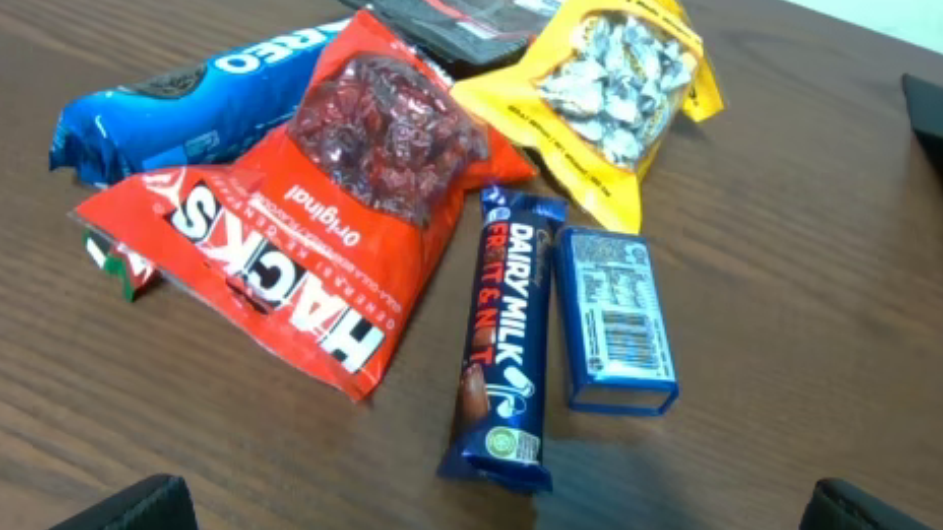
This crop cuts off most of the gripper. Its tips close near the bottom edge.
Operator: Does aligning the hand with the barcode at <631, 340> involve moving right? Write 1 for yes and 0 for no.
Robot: 1
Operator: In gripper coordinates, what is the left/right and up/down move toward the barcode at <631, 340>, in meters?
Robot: Move the gripper 0.05 meters right and 0.06 meters down.
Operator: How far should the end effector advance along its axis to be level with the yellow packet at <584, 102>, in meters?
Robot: About 0.24 meters.
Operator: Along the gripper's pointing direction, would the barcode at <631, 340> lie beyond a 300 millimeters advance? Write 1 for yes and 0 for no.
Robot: 0
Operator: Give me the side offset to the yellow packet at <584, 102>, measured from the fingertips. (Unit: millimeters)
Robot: 43 millimeters right, approximately.
